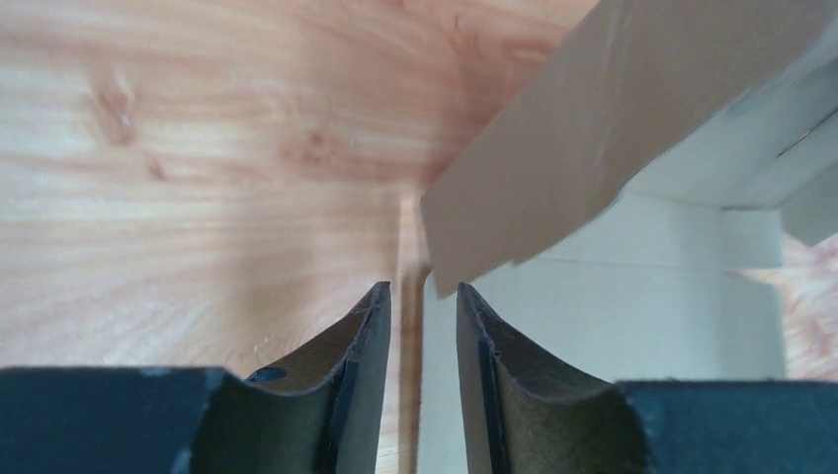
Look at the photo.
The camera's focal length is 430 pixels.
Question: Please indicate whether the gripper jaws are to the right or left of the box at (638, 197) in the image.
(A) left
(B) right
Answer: (A)

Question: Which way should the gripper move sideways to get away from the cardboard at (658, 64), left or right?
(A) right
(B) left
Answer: (B)

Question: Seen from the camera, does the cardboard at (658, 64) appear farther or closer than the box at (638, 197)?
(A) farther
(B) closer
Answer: (B)

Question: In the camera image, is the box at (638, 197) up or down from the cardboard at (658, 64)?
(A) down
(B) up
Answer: (A)

